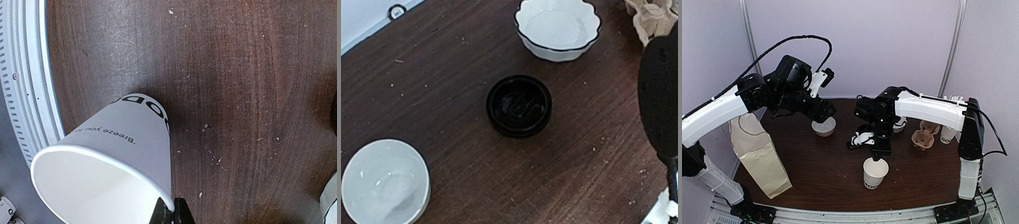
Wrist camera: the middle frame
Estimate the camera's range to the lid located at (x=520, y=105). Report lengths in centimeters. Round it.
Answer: Roughly 44 cm.
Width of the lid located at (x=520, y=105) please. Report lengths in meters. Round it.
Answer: I'd put it at 0.09 m.
